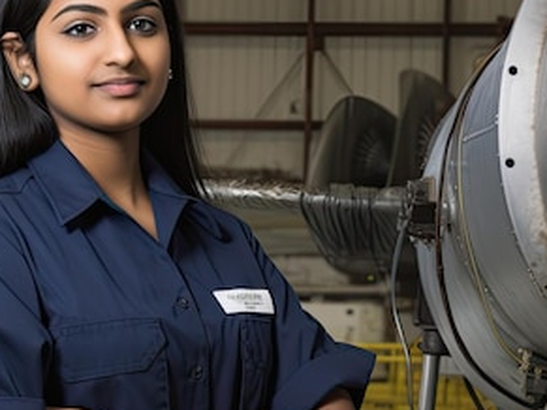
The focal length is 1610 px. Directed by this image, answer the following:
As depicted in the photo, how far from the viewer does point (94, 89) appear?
193cm

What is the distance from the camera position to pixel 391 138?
20.9ft

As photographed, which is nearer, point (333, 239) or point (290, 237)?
point (333, 239)

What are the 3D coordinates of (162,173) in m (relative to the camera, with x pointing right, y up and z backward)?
(-0.14, 0.04, -2.07)

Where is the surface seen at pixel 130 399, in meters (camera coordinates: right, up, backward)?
(-0.16, -0.22, -1.80)

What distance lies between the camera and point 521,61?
2.96 meters

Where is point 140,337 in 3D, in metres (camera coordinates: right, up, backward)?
(-0.15, -0.15, -1.79)

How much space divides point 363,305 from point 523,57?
58.3ft

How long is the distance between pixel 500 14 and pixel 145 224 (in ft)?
66.3

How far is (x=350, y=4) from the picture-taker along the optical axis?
2203 centimetres

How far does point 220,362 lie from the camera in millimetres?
1883

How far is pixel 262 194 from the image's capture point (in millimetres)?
5538

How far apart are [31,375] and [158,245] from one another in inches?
10.8

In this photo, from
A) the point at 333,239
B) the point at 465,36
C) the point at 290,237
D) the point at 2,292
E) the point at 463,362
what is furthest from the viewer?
the point at 465,36

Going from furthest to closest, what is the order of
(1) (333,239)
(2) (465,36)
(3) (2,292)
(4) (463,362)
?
(2) (465,36) → (1) (333,239) → (4) (463,362) → (3) (2,292)

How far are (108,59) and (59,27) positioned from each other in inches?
3.2

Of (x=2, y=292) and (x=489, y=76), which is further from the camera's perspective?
(x=489, y=76)

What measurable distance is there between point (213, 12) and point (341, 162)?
16165mm

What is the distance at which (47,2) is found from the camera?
196 cm

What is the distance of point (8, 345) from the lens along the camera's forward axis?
171 centimetres

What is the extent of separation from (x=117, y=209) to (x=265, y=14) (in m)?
20.3

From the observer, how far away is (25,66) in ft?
6.56
